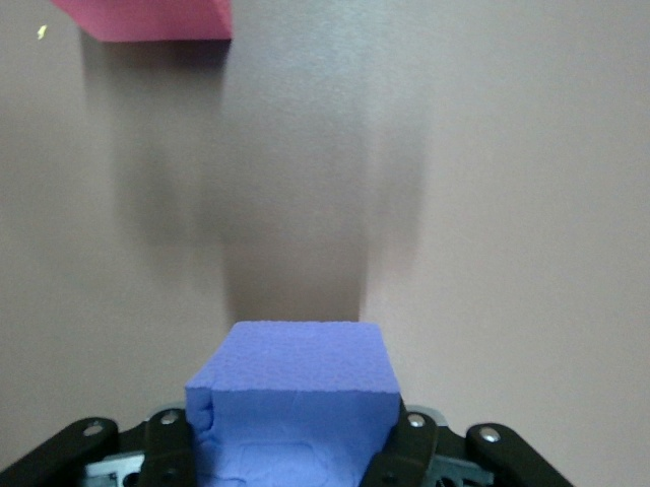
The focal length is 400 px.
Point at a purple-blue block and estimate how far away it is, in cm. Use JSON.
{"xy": [291, 406], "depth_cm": 10.7}
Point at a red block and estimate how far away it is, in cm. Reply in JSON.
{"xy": [114, 20], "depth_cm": 15.4}
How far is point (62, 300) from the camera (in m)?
0.192
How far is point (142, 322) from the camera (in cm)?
19.6
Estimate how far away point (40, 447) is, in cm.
9.8
